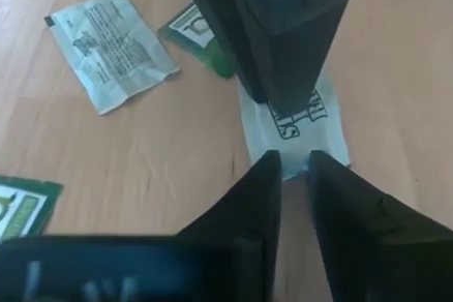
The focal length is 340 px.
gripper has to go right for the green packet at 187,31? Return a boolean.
false

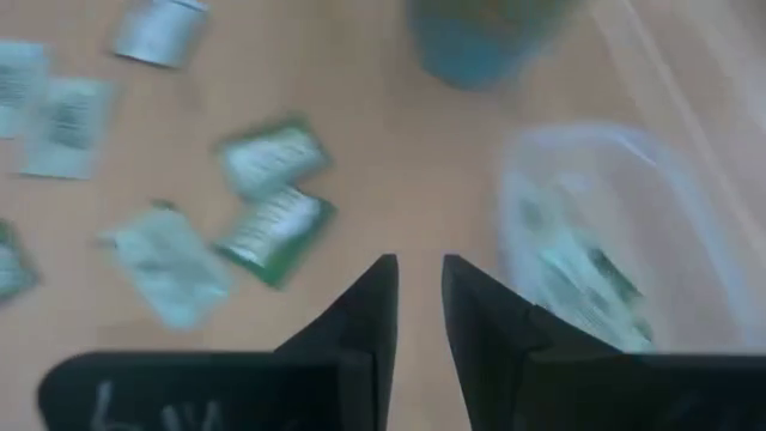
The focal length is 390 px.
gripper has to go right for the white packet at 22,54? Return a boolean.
false

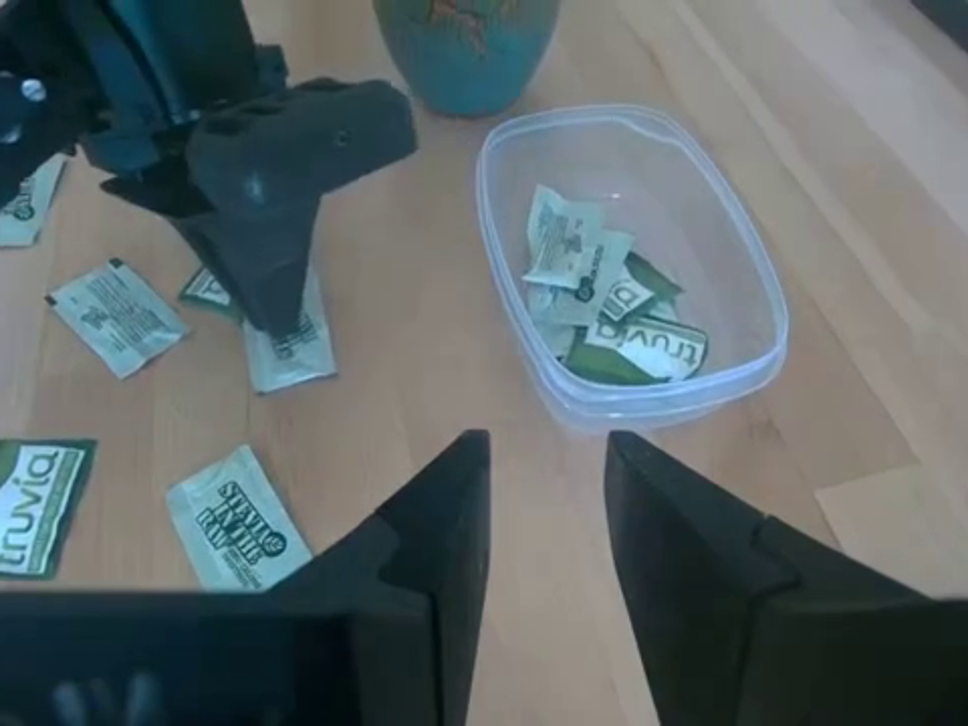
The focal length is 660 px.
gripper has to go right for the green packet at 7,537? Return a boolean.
false

